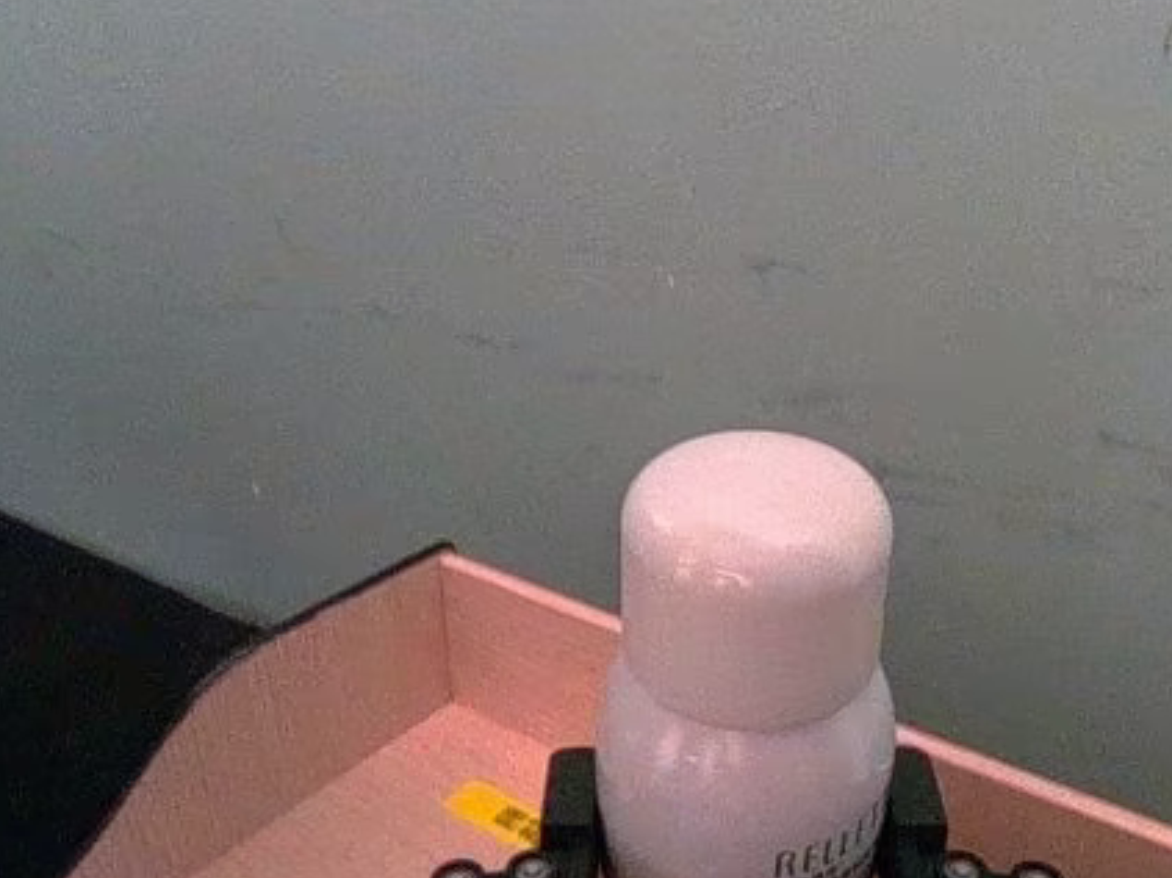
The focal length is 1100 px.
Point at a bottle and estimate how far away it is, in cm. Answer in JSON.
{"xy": [746, 693], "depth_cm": 12.7}
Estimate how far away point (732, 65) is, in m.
0.32
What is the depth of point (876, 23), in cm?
29.1
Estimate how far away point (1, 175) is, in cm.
54.7
